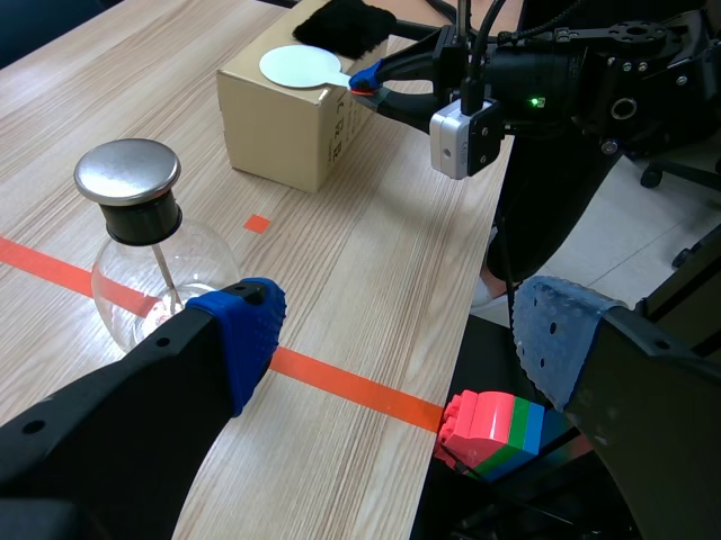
<question>What is the depth separation between the surface at (313, 245) and the surface at (685, 226), the farther of the two?</question>
<answer>1177 millimetres</answer>
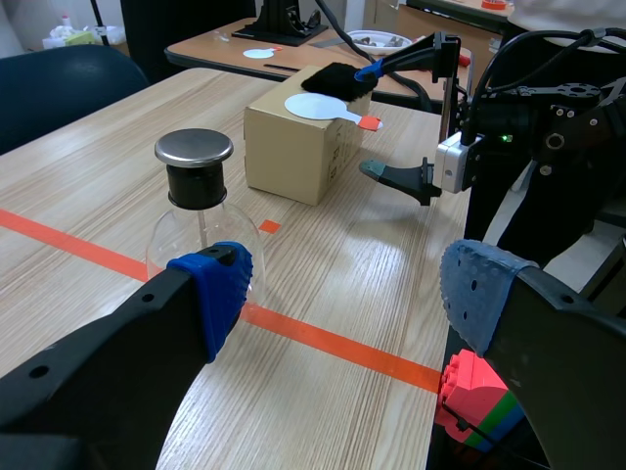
<question>What is the depth separation between the surface at (465, 140) and the surface at (42, 115), the farther of the two?</question>
<answer>265 millimetres</answer>
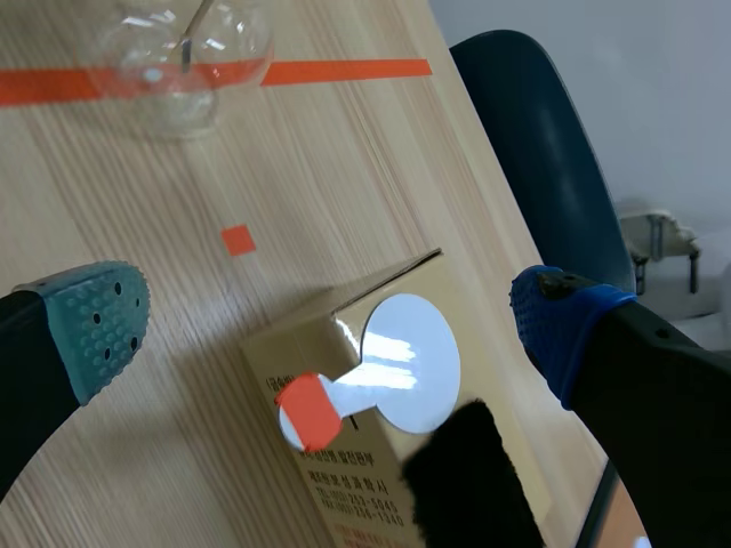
<question>What is the depth separation between the surface at (134, 375) and the surface at (233, 231), the farther of the two?</question>
<answer>60 millimetres</answer>
